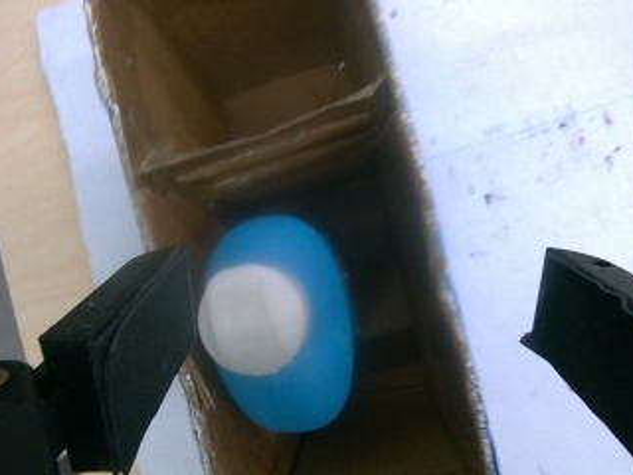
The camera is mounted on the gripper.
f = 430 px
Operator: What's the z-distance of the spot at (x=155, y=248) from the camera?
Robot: 0.158 m.
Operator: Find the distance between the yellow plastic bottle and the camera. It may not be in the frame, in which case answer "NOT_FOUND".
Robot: NOT_FOUND
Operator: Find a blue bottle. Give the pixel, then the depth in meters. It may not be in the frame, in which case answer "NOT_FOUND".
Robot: (x=283, y=327), 0.123 m
